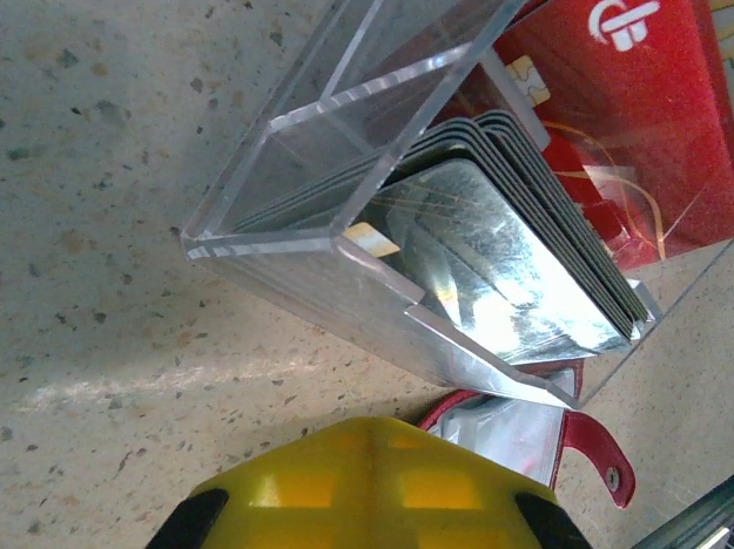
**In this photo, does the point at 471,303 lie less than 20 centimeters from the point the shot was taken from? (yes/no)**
yes

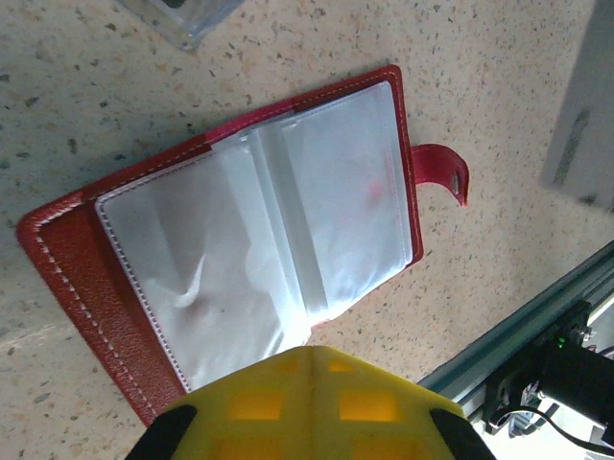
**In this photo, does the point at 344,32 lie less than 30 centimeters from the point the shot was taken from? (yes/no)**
yes

